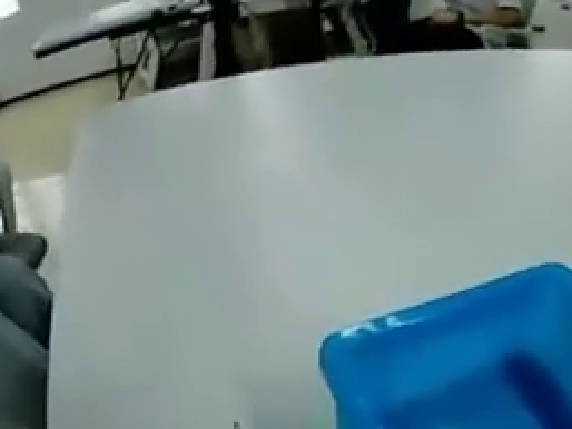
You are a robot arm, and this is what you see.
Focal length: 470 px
Q: Which one is more distant from the lens: the point at [439, 274] or the point at [357, 174]?
A: The point at [357, 174]
Q: Depth estimate for the point at [441, 396], please.
A: About 190 mm
Q: How far is the point at [359, 7] located from the point at [250, 261]?
A: About 2172 mm
Q: Which one is farther, camera-wise: the point at [359, 7] or the point at [232, 254]?
A: The point at [359, 7]
Q: How far does the point at [250, 261] lie from the point of view of this shot?
A: About 292 mm
Q: Tell me how far into the scene the point at [432, 232] sits, measured from the camera.
A: About 306 mm
